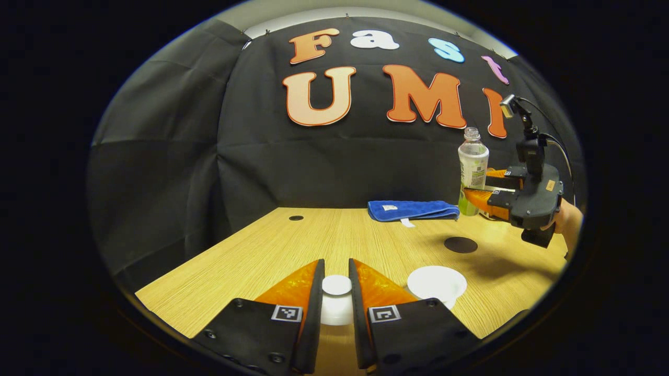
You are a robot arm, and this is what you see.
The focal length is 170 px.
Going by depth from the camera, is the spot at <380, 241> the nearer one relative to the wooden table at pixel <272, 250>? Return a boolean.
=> false
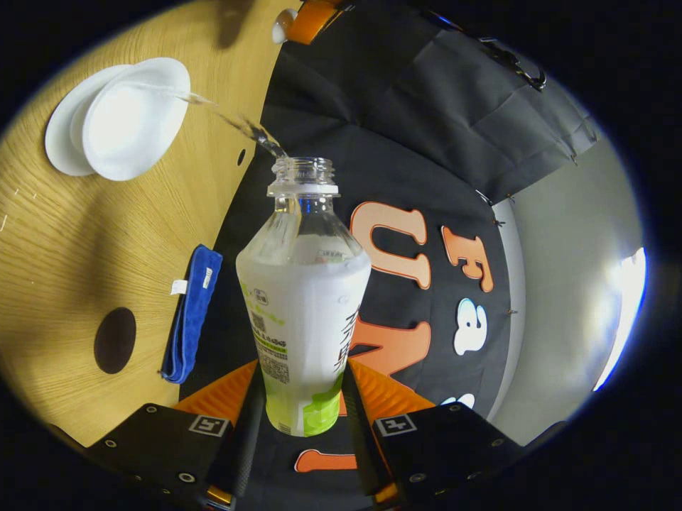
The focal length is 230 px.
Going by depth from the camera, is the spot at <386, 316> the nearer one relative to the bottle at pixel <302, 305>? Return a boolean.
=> false
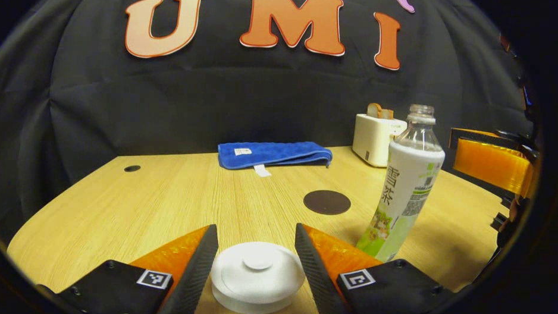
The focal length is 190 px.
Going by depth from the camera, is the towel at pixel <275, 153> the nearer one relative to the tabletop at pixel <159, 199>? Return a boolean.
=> false
